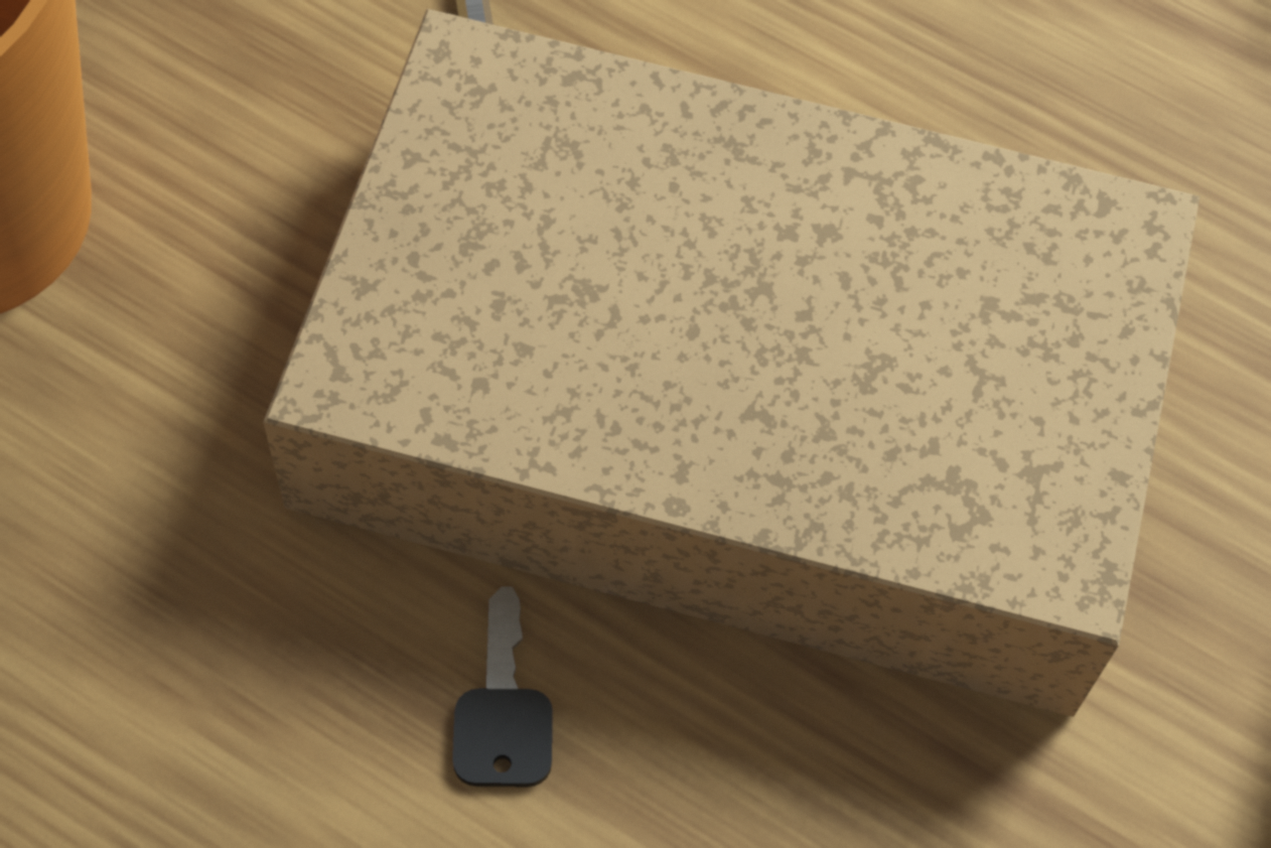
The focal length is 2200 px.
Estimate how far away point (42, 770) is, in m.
0.463
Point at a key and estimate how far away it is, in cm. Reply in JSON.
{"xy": [502, 713], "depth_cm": 46.9}
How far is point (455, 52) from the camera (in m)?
0.497
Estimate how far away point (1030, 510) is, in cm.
45.0
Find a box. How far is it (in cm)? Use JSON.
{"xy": [743, 360], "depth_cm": 46.4}
